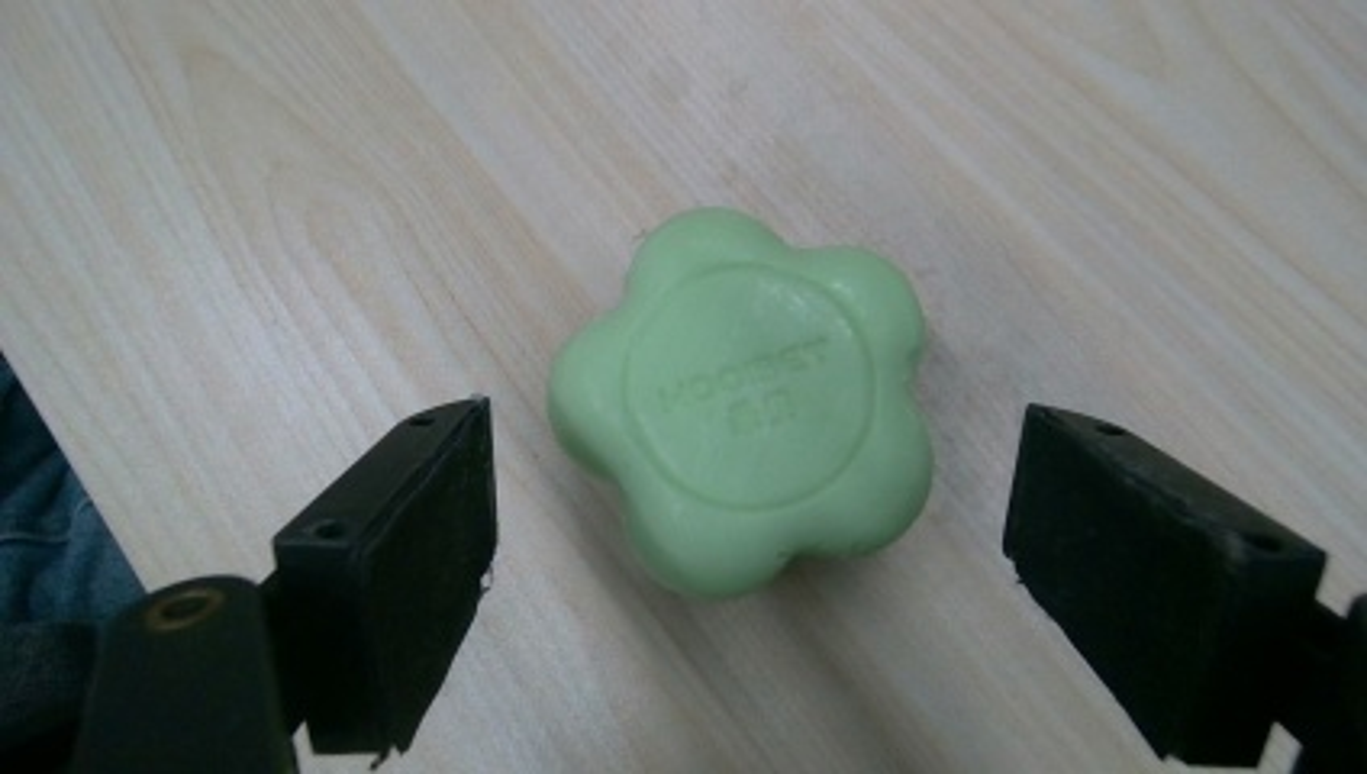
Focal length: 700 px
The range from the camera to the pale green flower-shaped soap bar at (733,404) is 10.8 centimeters.
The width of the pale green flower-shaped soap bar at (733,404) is 6.1 centimeters.
